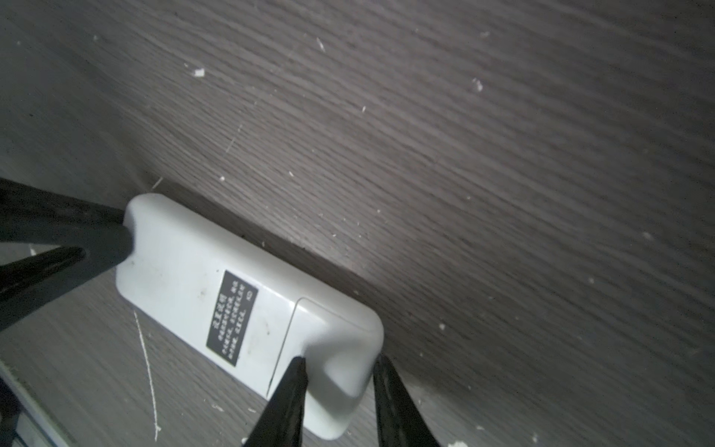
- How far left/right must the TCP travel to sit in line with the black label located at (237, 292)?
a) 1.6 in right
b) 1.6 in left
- b
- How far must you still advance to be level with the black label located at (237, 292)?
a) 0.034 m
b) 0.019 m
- b
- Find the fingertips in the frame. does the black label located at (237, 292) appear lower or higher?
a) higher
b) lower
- a
